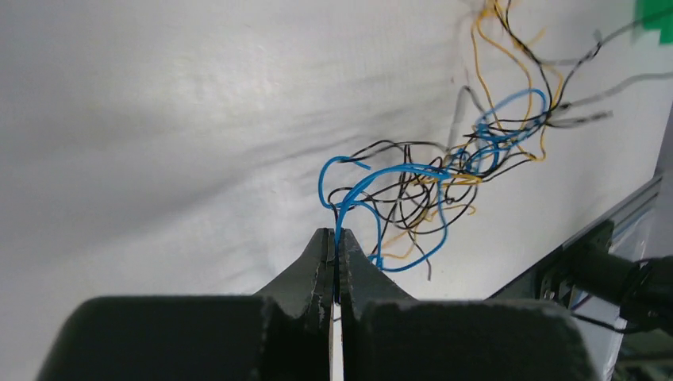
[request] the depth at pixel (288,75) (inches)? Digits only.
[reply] 6.9
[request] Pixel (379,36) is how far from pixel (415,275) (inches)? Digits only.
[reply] 7.1
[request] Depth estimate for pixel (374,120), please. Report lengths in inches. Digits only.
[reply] 8.4
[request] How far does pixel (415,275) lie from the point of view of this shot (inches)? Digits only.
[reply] 11.0
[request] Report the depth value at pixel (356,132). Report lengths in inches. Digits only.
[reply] 8.2
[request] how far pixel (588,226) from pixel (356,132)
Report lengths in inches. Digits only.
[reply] 16.7
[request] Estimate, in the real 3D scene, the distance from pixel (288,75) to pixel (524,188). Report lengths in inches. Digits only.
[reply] 10.6
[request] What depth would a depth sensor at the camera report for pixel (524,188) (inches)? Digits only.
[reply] 13.3
